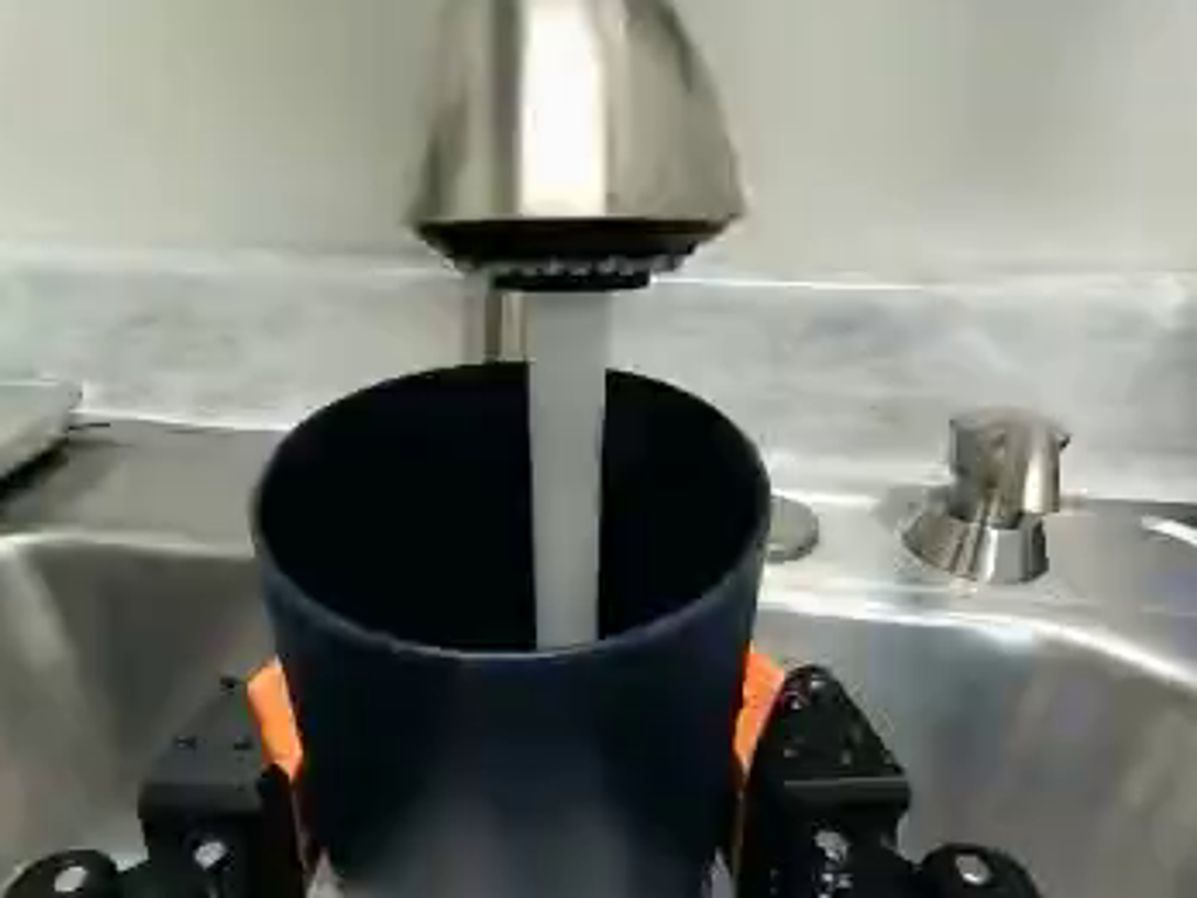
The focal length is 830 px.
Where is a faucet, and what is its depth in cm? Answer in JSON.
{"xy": [982, 531], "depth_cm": 32.6}
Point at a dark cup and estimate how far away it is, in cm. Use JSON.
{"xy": [400, 562], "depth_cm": 15.0}
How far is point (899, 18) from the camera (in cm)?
35.5
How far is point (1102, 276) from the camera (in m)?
0.377
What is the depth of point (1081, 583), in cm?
32.5
